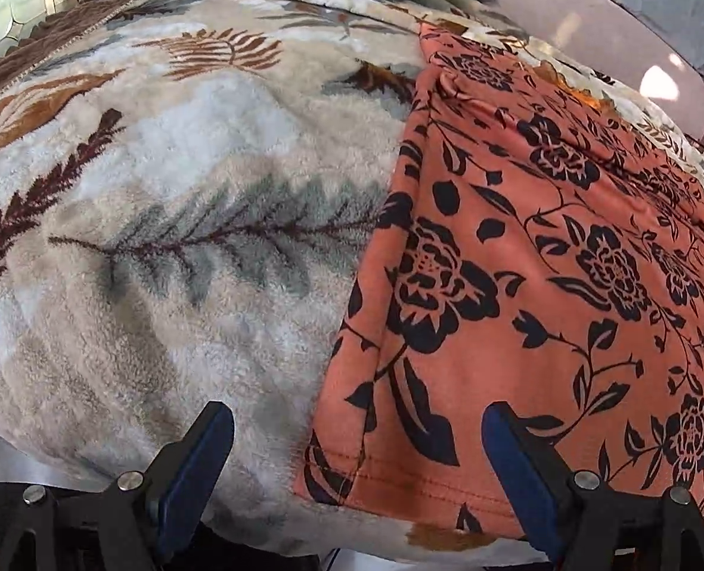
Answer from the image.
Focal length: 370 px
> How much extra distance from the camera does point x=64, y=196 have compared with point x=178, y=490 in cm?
around 8.6 cm
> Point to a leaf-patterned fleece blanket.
x=148, y=231
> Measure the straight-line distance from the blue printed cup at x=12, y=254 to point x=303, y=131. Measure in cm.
I don't see the blue printed cup anywhere in the frame.
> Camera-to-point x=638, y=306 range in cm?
around 18.9 cm
